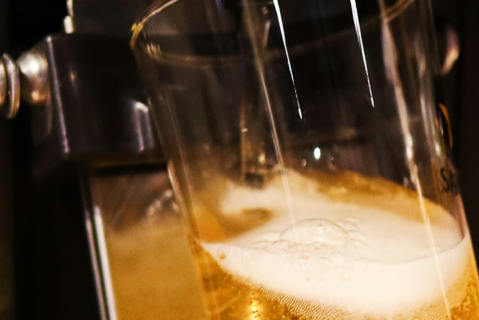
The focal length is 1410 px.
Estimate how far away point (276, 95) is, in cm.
34.0
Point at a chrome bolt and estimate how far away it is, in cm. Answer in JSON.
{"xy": [13, 77], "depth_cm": 36.8}
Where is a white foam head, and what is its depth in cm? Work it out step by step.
Location: (343, 248)
Edges: (205, 243), (465, 264)
Size in pixels = √((465 - 205)² + (264 - 243)²) = 261 px
Actual size ≈ 6.3 cm
Distance from the camera = focal length · actual size / size in pixels = 1410 · 6.3 / 261 = 34.0 cm
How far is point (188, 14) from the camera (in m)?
0.338
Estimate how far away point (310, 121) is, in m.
0.340
